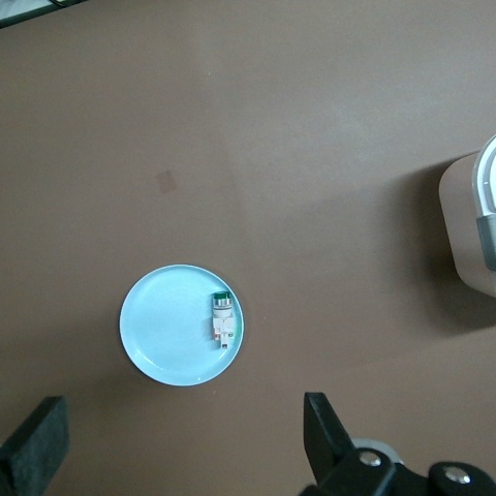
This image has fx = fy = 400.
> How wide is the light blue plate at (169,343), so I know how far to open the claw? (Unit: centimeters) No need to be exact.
Roughly 18 cm.
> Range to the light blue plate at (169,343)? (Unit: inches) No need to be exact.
I'd estimate 24 in.
